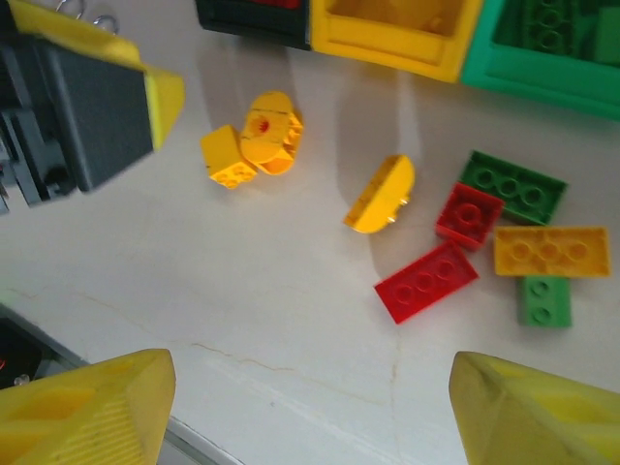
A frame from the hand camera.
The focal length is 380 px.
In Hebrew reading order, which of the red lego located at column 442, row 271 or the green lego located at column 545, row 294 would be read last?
The red lego.
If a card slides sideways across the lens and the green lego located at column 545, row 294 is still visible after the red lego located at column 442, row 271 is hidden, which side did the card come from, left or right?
Left.
